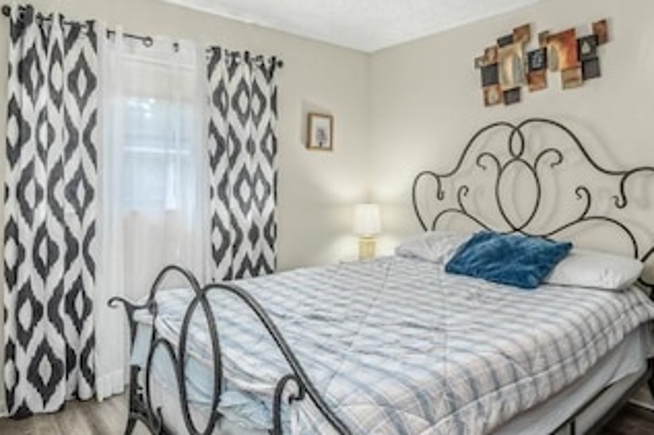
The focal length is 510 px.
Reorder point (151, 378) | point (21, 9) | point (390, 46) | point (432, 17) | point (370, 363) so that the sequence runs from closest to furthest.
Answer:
point (370, 363) < point (151, 378) < point (21, 9) < point (432, 17) < point (390, 46)

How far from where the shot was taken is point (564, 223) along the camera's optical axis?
10.1ft

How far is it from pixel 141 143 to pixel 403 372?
247cm

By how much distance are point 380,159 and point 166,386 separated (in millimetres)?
2767

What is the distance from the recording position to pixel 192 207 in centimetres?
355

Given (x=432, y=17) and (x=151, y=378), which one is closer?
(x=151, y=378)

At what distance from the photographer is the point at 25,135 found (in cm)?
296

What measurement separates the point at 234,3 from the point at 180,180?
124cm

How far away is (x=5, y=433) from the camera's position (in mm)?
2866

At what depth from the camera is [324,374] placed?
5.11ft

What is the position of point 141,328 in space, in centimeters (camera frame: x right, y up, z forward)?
(-84, -50, 254)

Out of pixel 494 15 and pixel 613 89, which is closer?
pixel 613 89

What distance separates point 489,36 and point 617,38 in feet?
3.07

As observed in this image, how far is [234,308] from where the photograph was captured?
2.28 meters

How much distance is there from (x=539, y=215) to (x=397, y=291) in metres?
1.25

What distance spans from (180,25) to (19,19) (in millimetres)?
925

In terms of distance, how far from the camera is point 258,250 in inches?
153

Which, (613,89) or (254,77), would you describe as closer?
(613,89)

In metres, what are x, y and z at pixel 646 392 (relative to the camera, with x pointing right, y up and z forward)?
(1.80, -0.97, 2.75)

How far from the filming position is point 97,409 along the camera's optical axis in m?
3.12

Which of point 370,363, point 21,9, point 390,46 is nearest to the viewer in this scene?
point 370,363

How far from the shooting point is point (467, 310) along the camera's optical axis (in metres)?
2.25

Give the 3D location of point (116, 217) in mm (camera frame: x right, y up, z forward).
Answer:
(-1239, 23, 3251)
